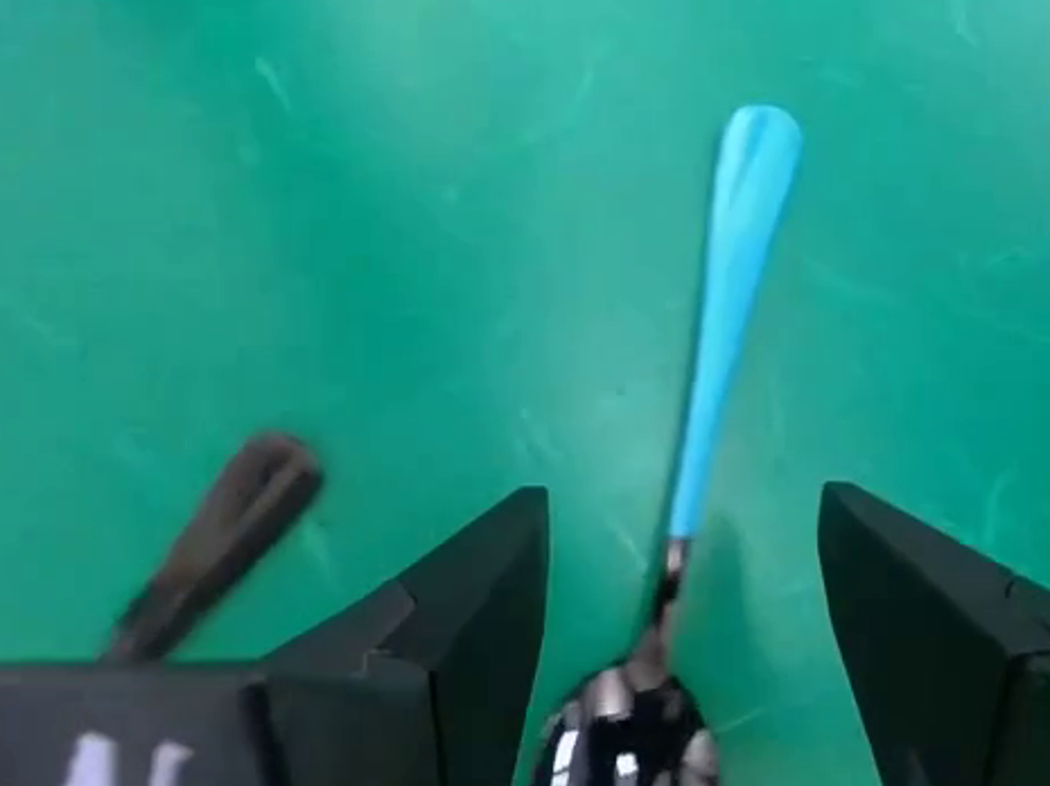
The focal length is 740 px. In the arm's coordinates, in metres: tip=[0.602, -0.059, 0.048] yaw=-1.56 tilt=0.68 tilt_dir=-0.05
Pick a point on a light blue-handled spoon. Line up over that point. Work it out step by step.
Light blue-handled spoon: at (728, 301)
Spot straight below the gripper: (643, 550)
Offset right in the image ≈ 0.020 m
Offset up in the image ≈ 0.055 m
Image right, in the arm's axes = (cos(yaw), sin(yaw)) = (cos(-1.56), sin(-1.56)) = (0.011, -1.000)
Image up, in the arm's axes = (-sin(yaw), cos(yaw)) = (1.000, 0.011)
Move = offset right · image right + offset up · image up = 0.020 · (0.011, -1.000) + 0.055 · (1.000, 0.011) = (0.055, -0.019) m
New position = tip + move = (0.602, -0.059) + (0.055, -0.019) = (0.657, -0.078) m
Length of the move = √(0.055² + (-0.019)²) = 0.058 m
Lined up to begin with (within 0.02 m)? 0.058 ≥ 0.02, so no
